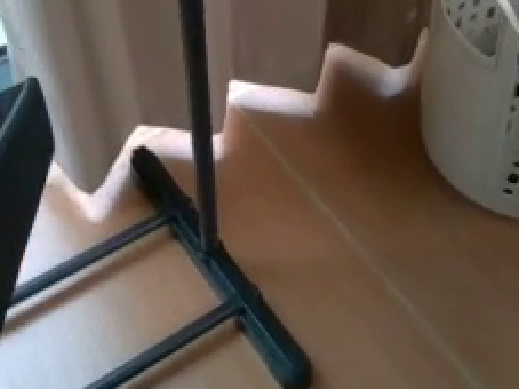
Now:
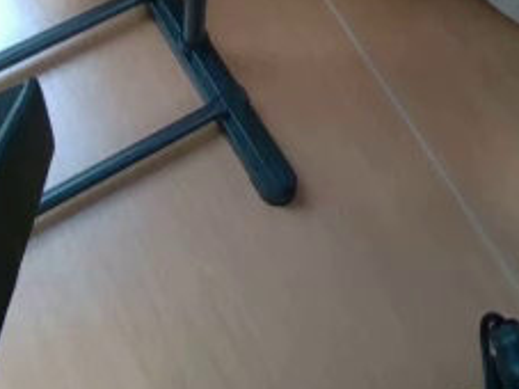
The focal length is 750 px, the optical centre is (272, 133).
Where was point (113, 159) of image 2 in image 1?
[142, 356]
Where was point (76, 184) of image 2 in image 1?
[109, 380]
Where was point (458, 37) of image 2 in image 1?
[445, 230]
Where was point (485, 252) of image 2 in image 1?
out of view
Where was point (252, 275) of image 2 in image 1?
out of view
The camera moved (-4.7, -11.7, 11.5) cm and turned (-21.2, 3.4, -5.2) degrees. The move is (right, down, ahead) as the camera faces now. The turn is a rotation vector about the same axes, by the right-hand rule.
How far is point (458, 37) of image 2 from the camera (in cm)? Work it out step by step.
Match in image 1: (445, 230)
Lens distortion: small
Without the rotation = (445, 230) rotated by (21.2, -3.4, 5.2) degrees = (404, -37)
Parallax in y = -37 - 37 = -74 px
Pixels from centre = -37 - 133 = -170 px
Depth = (focal length * move down - pixels from centre * move ahead) / parallax = (750 * (-11.7) - (-170) * 11.5) / (-74) = (-8775 - (-1955)) / (-74) = -6820 / (-74) = 92.2 cm
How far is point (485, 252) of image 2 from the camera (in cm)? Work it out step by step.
Match in image 1: out of view, so can't triangulate
Depth ≈ 84.1 cm
